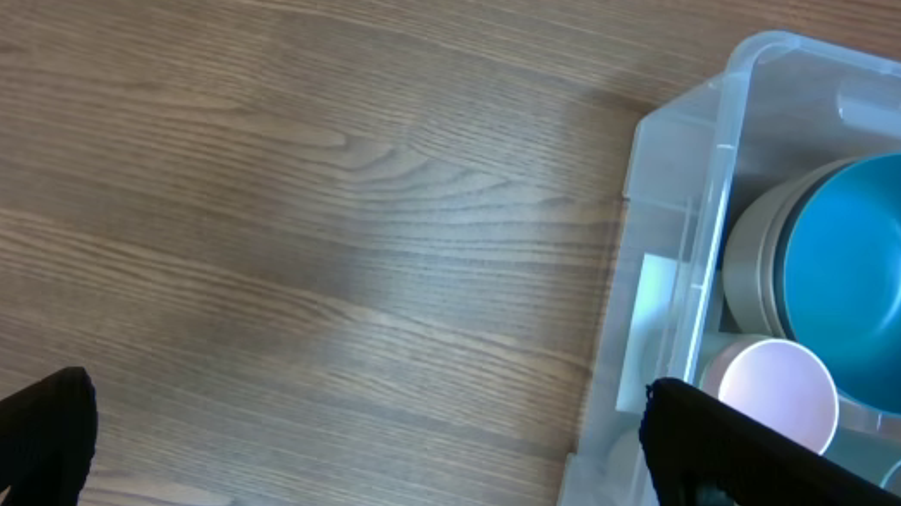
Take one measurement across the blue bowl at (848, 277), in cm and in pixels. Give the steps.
True size ≈ 16.0 cm
Opposite edges: (849, 166), (849, 394)
Apparent size = 394 − 166 = 228 px
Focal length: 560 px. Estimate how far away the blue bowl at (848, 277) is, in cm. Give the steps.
Distance from the camera = focal length × true size ÷ apparent size = 560 × 16.0 ÷ 228 = 39.3 cm
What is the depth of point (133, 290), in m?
0.418
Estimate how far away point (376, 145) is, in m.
0.436
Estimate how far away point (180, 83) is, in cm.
42.9
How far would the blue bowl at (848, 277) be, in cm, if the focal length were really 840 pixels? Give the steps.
Distance from the camera = focal length × true size ÷ apparent size = 840 × 16.0 ÷ 228 = 58.9 cm
